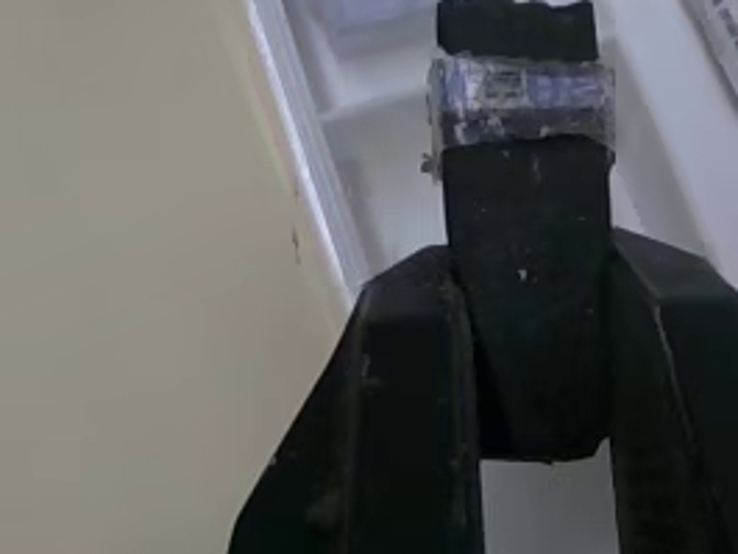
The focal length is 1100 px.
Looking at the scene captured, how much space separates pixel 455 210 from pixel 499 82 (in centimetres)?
1.3

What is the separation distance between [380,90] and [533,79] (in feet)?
0.154

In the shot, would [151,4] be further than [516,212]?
Yes

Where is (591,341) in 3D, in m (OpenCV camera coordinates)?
(0.019, 0.005, 0.093)

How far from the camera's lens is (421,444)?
0.073m

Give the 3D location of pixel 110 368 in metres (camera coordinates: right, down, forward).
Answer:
(-0.031, 0.011, 0.136)

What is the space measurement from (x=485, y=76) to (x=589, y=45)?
10mm

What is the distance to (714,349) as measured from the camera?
0.253 feet

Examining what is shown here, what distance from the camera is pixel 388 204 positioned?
139 mm

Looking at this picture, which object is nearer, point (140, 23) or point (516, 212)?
point (516, 212)

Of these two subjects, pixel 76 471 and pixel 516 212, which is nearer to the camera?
pixel 516 212

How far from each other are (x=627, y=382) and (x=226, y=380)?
0.061 metres

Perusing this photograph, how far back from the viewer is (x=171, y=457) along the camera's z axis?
13.4cm

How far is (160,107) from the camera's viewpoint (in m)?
0.144

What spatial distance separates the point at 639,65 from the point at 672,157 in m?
0.013

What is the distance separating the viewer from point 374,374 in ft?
0.258

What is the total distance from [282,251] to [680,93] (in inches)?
2.23

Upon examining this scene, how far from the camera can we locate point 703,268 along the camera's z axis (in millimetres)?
89

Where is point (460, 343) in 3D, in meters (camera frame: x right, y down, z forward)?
(0.007, 0.005, 0.082)

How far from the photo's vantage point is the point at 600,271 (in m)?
0.094

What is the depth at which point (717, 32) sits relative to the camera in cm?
13.8
